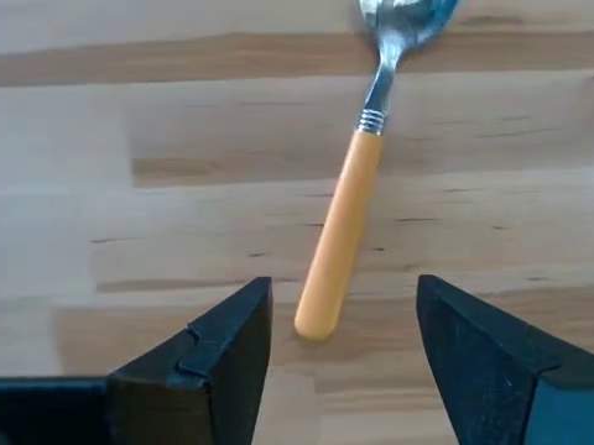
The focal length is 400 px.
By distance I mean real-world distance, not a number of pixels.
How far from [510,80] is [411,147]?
0.05 metres

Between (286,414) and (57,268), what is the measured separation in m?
0.13

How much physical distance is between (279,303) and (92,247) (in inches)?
3.47

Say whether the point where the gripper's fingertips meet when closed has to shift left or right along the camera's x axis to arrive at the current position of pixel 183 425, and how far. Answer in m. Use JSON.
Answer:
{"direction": "left", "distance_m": 0.028}

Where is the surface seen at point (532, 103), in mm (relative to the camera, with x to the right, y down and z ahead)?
(106, -54, 176)

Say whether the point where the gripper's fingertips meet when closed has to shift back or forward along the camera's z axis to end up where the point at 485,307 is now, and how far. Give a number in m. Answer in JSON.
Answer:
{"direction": "back", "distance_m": 0.025}

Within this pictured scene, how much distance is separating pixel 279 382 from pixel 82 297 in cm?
10.1

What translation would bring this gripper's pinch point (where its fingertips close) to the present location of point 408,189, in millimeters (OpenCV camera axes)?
(37, -34, 73)

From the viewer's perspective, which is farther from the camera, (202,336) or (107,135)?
(107,135)

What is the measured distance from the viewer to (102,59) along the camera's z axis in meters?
0.17

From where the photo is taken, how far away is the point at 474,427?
0.08 meters

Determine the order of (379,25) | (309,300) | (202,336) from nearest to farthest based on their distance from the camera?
(202,336) < (379,25) < (309,300)

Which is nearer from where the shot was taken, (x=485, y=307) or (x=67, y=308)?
(x=485, y=307)

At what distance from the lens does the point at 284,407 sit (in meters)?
0.20

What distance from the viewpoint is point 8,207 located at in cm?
17.9

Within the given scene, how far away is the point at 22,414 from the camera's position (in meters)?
0.04

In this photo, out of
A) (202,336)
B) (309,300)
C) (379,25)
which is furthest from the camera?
(309,300)

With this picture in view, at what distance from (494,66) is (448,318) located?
0.448ft

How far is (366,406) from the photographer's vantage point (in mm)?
202

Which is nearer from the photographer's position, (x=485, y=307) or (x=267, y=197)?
(x=485, y=307)

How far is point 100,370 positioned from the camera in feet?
0.64

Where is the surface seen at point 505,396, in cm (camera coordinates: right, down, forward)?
(3.5, 2.9, 6.6)

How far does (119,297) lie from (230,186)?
0.07 meters

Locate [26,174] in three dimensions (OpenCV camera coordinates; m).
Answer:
(-0.117, -0.021, 0.176)

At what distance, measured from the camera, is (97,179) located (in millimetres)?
177

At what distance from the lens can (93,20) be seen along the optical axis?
0.542 feet

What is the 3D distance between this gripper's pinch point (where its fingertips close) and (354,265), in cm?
8.0
